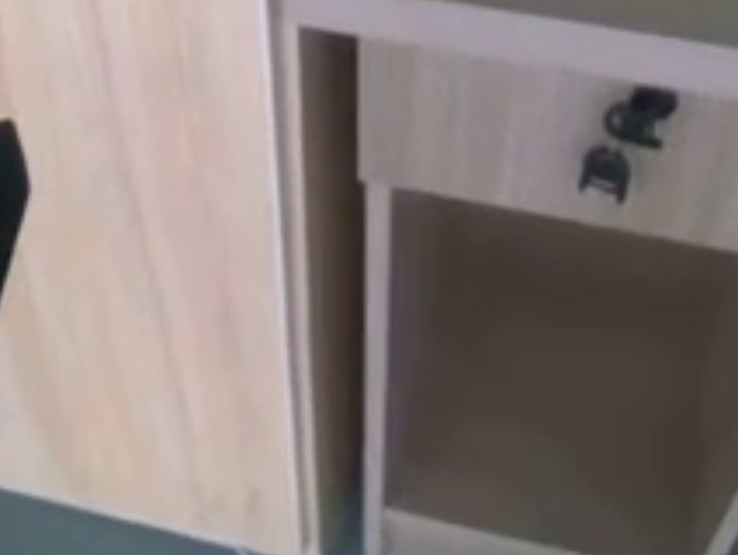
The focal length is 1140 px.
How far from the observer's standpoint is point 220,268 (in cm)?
66.3

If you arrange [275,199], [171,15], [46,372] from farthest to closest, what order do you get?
[46,372], [275,199], [171,15]

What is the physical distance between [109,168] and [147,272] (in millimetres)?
88

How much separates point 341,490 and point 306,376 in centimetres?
23.6

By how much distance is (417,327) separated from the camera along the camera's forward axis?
2.810ft

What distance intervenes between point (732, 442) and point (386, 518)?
287 millimetres

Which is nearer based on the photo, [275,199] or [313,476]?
[275,199]

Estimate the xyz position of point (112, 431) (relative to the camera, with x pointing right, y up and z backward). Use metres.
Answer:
(-0.186, -0.112, -0.853)

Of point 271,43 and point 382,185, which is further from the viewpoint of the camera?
point 382,185

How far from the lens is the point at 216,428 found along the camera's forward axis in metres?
0.810

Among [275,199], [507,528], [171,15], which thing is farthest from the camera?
[507,528]

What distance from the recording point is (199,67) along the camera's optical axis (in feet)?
1.784

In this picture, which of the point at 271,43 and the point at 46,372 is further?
the point at 46,372

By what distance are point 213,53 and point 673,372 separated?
1.958 feet

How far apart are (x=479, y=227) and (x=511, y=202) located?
48.2cm

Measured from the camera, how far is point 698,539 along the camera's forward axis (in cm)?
89.0

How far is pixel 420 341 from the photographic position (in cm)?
90.5

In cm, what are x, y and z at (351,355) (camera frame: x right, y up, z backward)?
(-1.0, -5.5, -83.5)

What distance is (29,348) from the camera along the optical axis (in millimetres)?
784

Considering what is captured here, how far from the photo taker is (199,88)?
555 mm

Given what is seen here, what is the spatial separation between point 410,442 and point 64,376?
0.986ft

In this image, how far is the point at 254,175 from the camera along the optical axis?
1.948 ft

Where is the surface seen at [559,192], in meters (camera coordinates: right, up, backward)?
(0.096, 0.043, -0.565)
